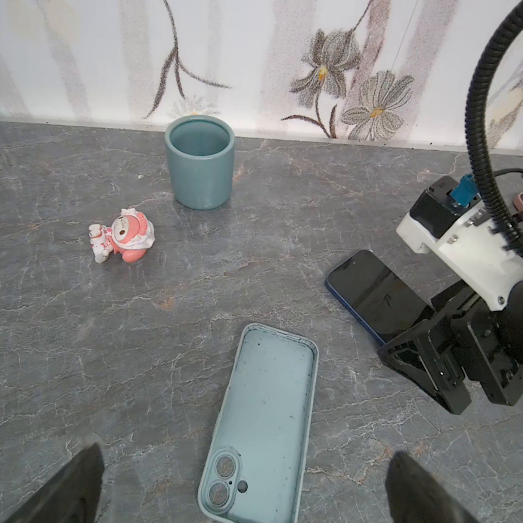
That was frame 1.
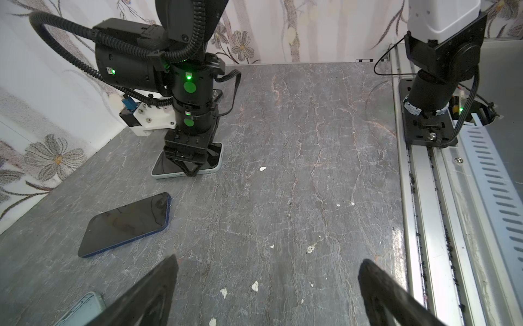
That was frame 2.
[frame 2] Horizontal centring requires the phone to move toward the right.
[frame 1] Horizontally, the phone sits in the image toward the right.
